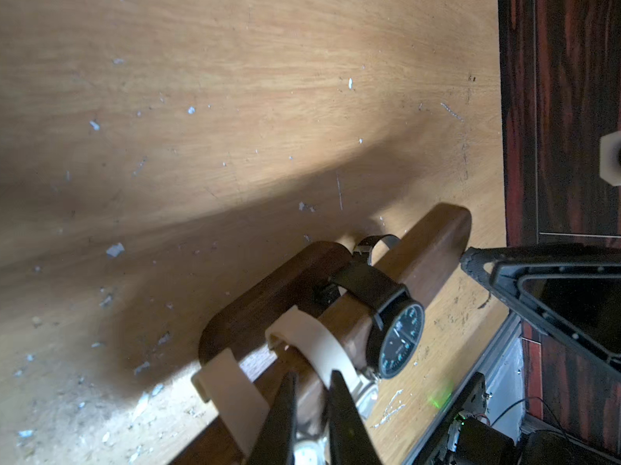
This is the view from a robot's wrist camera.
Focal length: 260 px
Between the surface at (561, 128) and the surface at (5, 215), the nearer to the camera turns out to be the surface at (5, 215).
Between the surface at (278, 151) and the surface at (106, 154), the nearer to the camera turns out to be the surface at (106, 154).
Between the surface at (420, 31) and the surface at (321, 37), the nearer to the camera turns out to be the surface at (321, 37).
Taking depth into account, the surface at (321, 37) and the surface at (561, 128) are 17.6 in apart.
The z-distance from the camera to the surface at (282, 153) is 7.5 in.
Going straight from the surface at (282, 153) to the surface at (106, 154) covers 4.1 in.
